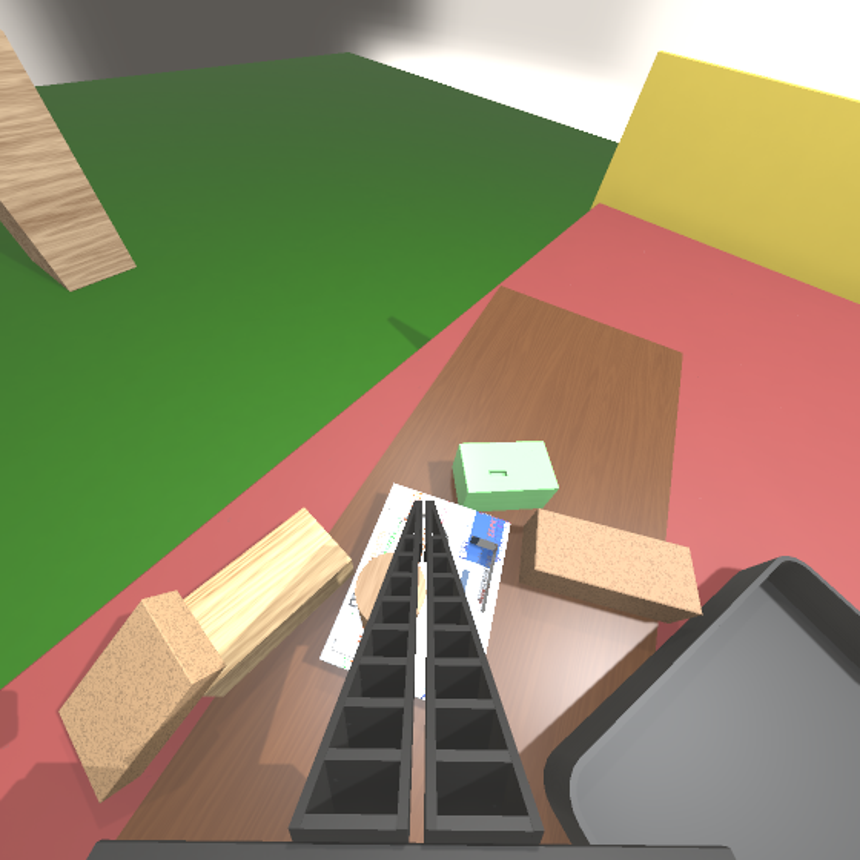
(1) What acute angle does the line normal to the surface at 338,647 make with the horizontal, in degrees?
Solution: 90
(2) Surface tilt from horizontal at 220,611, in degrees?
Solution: 0
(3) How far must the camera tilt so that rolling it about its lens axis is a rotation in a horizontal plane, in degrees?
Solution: 36
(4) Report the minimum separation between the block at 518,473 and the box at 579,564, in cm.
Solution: 1.5
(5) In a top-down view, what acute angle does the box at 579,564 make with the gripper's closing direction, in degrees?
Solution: 13
